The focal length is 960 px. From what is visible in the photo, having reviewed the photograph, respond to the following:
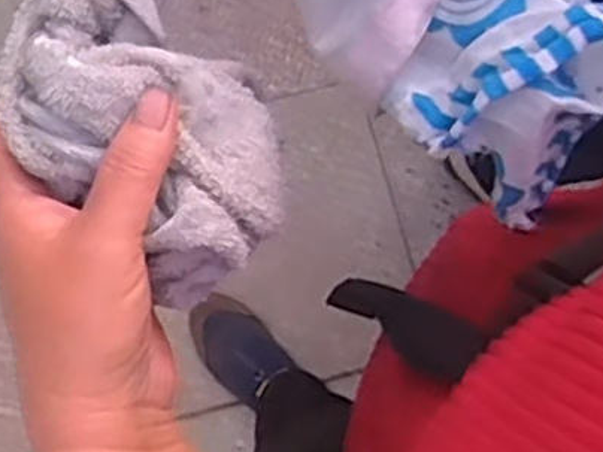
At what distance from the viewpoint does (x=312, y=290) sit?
1.446 meters

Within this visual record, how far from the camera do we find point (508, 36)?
1.006 feet

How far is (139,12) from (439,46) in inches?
4.01

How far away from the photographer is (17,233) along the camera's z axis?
1.035ft

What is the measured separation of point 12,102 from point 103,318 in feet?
0.274

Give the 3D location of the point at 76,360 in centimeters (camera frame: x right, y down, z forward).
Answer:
(-7.2, 4.2, 30.3)

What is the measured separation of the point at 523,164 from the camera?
32.7cm

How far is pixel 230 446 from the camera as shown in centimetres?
144.7

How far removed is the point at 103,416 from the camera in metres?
0.307

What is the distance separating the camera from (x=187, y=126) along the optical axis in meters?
0.323

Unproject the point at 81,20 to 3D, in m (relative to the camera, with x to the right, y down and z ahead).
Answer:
(-0.077, -0.072, 0.322)

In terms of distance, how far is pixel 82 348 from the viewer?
0.993 feet

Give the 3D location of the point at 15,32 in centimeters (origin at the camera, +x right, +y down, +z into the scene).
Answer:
(-10.3, -7.0, 33.0)

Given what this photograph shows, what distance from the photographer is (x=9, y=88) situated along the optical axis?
32.3 centimetres
